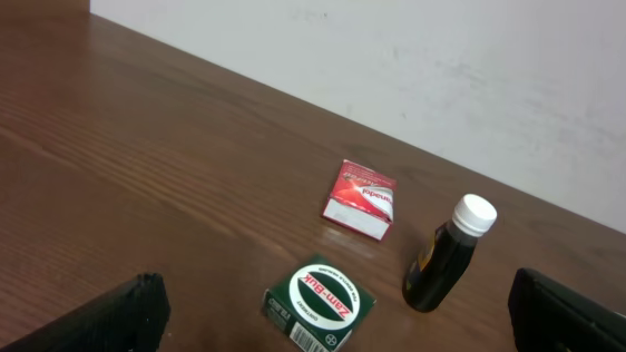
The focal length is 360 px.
- Does the dark bottle lie within 120 millimeters of the gripper's fingertips in a direct line? Format: JSON
- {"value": false}
- With the gripper camera fixed, should the white cap at column 475, row 211 be shifted right or left to centre it horizontally? Format: JSON
- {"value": "left"}
- I need the green Zam-Buk box at column 316, row 304 at the white cap at column 475, row 211. Do I move it left or right in the picture? Format: JSON
- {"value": "right"}
- To end up at the white cap at column 475, row 211, should the red box at column 361, row 203 be nudged left or right? Format: JSON
- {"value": "right"}
- is the dark bottle down or up from the white cap at column 475, row 211 in the frame
Format: JSON
- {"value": "down"}
- Moving 200 millimeters along the pointing direction, do the gripper's fingertips undershoot the green Zam-Buk box at column 316, row 304? Format: JSON
- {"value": false}
